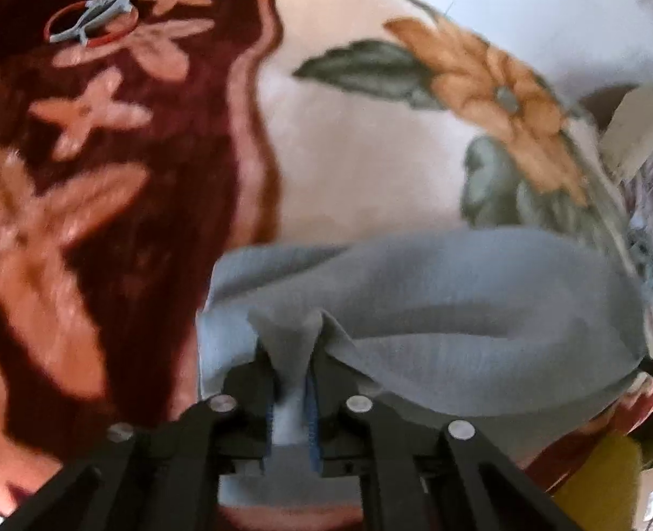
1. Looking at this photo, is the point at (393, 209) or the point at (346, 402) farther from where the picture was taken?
point at (393, 209)
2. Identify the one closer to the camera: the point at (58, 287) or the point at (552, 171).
point at (58, 287)
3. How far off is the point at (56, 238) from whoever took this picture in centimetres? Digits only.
13.7
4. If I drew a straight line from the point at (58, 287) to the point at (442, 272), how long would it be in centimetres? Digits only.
21.2
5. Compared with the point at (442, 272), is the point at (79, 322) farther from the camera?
No.
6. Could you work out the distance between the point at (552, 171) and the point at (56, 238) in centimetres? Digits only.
59.0
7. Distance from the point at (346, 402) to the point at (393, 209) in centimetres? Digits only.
18.1
